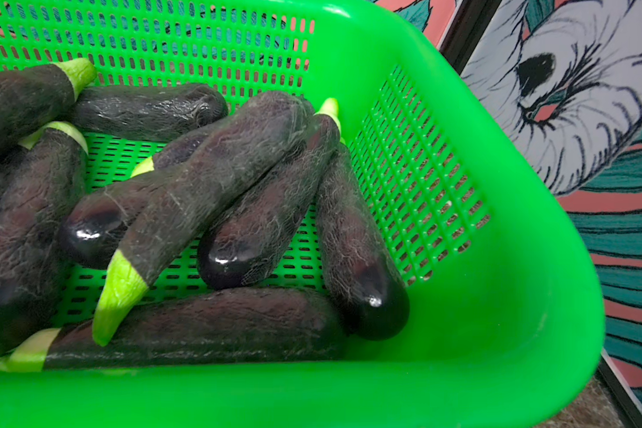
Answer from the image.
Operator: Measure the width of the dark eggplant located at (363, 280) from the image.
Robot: 34 millimetres
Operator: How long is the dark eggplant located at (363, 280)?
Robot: 102 millimetres
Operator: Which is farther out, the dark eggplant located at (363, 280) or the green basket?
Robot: the green basket
